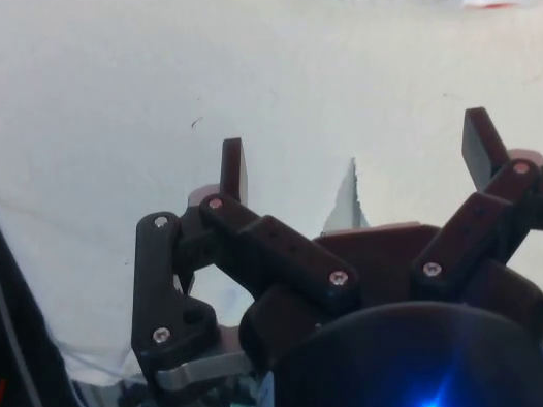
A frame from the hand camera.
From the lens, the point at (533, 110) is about 57.3 cm away.
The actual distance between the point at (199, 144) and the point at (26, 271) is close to 27.5 cm.
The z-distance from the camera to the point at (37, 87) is 56.1 cm.
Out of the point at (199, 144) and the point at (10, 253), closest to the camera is the point at (199, 144).
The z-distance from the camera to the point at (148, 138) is 59.6 cm.
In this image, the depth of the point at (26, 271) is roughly 71.7 cm.
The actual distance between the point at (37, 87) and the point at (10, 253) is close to 22.6 cm.
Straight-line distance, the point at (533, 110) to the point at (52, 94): 43.1 cm.
